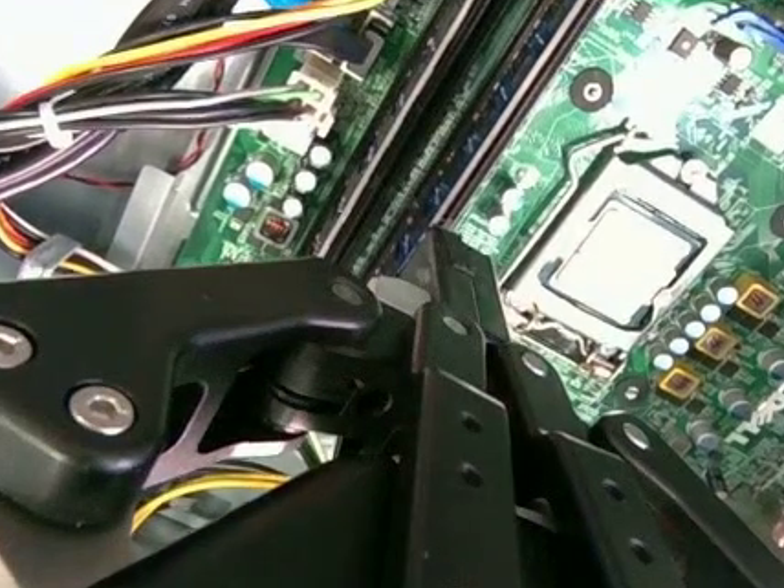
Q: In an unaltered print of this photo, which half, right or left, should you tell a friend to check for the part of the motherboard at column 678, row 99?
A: Right
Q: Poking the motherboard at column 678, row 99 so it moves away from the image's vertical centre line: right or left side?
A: Left
